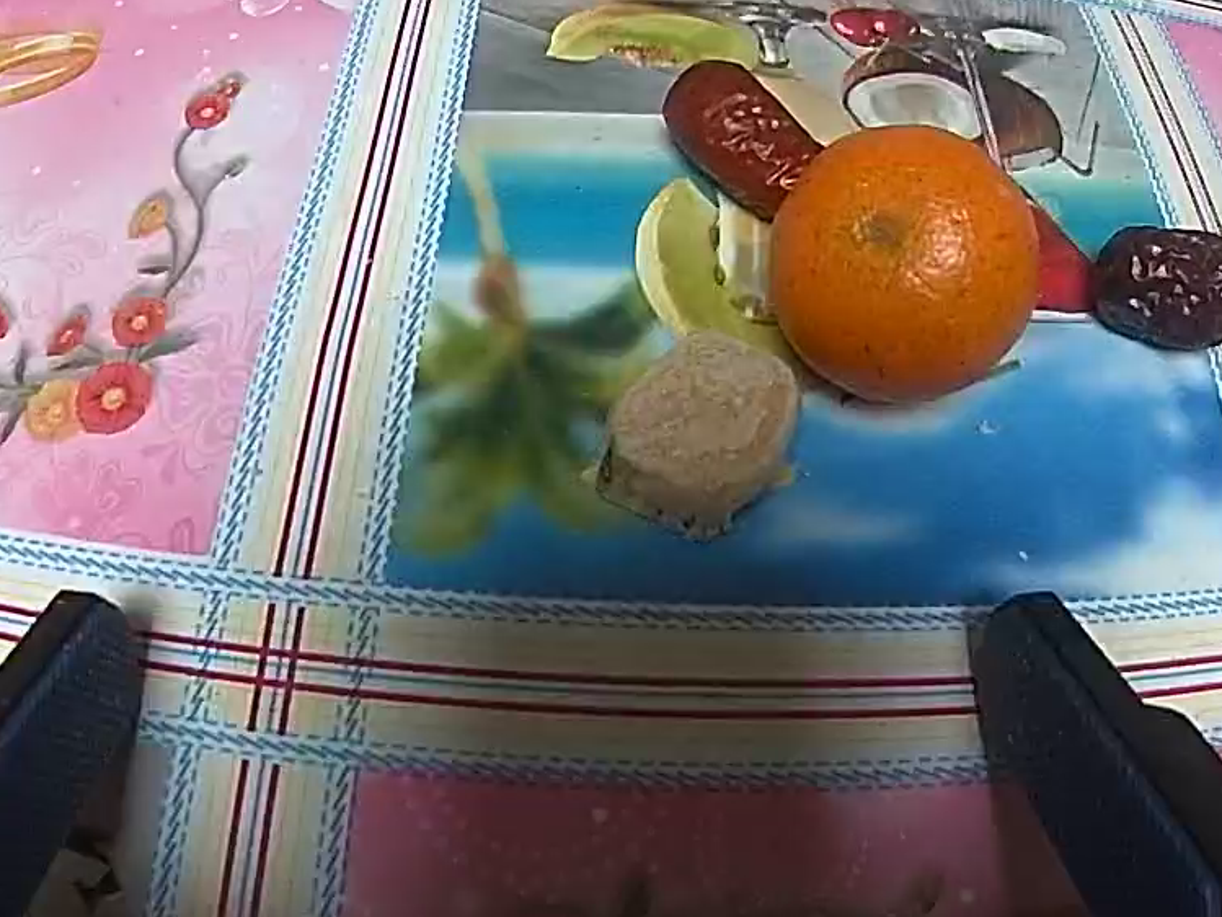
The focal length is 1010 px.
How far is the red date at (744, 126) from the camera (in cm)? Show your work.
Physical size: about 1.6 cm
Edges: (700, 171), (775, 96)
Size in the image = sqrt((775 - 700)^2 + (171 - 96)^2) = 106 px
Distance = focal length * physical size / size in the image = 1010 * 1.6 / 106 = 15.2 cm
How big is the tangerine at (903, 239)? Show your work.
Physical size: about 3.3 cm
Edges: (903, 126), (903, 400)
Size in the image = 400 - 126 = 274 px
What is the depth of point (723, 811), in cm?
9.8
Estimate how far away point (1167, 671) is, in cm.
10.4
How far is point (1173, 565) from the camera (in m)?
0.113
